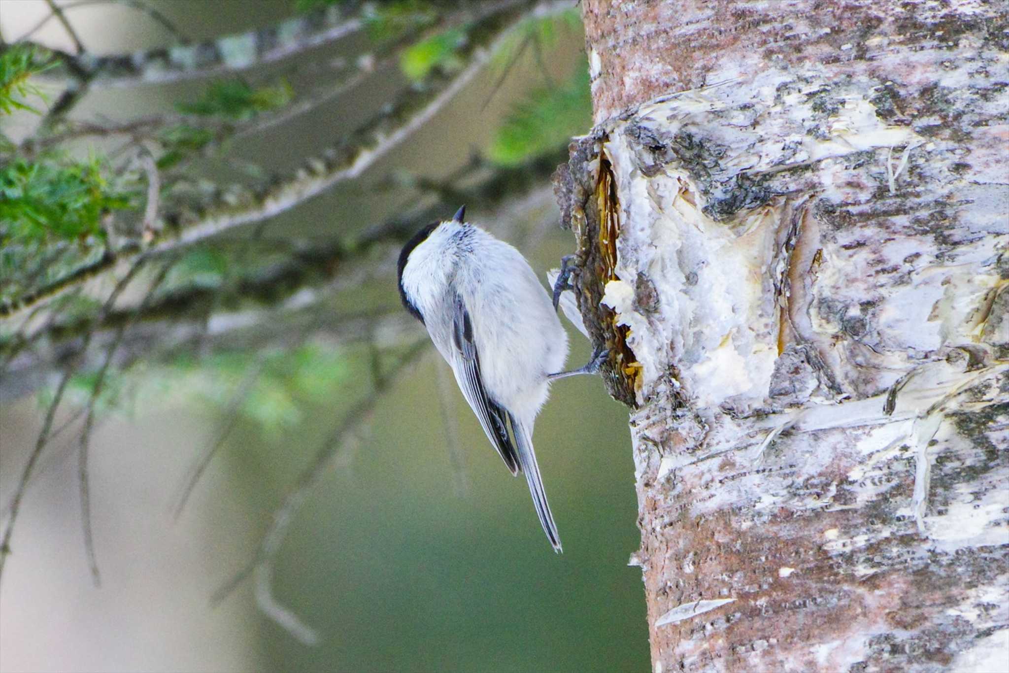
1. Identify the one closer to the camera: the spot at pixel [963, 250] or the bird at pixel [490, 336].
The spot at pixel [963, 250]
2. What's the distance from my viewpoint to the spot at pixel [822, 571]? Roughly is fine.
25 centimeters
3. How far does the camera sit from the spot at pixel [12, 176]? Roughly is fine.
31 centimeters
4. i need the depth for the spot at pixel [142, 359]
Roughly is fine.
42 centimeters
